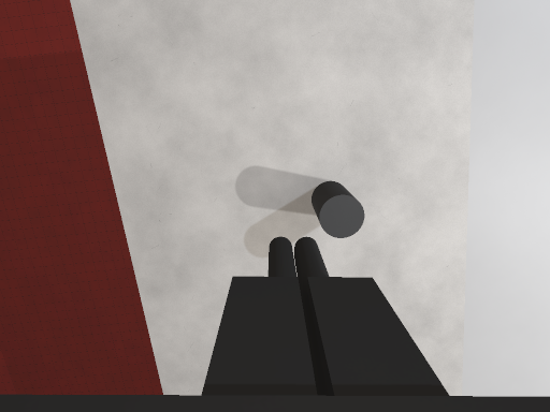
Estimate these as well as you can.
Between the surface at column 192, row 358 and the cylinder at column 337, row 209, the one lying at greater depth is the surface at column 192, row 358.
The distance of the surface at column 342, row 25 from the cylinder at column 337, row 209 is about fifteen centimetres.
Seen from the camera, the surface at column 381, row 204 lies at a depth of thirty centimetres.
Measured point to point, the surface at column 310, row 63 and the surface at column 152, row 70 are thirteen centimetres apart.
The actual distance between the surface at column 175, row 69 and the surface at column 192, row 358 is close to twenty-eight centimetres.
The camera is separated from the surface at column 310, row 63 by twenty-seven centimetres.
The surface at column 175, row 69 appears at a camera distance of twenty-seven centimetres.
